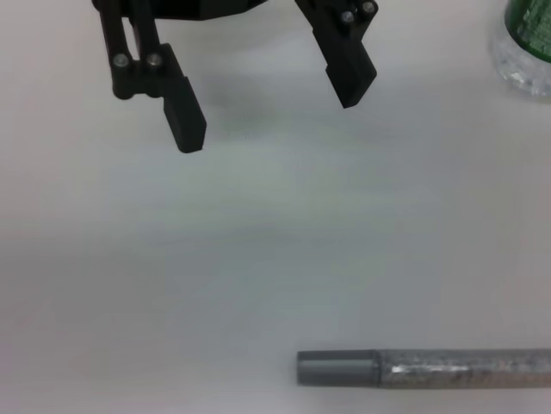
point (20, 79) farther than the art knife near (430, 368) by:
87mm
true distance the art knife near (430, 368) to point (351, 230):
70mm
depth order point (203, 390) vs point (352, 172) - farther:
point (352, 172)
